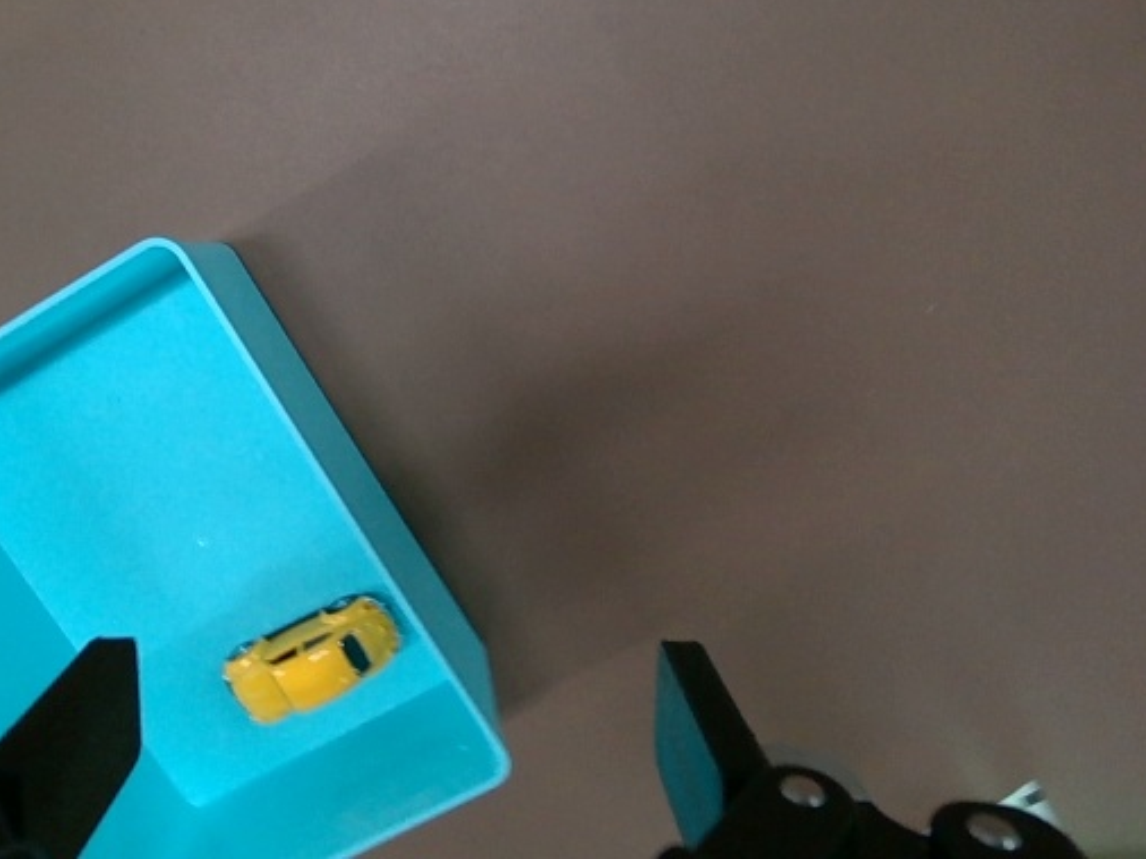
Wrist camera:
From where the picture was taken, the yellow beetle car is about 49.6 centimeters away.
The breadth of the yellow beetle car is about 4.8 centimeters.
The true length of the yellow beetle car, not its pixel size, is 9.8 centimeters.
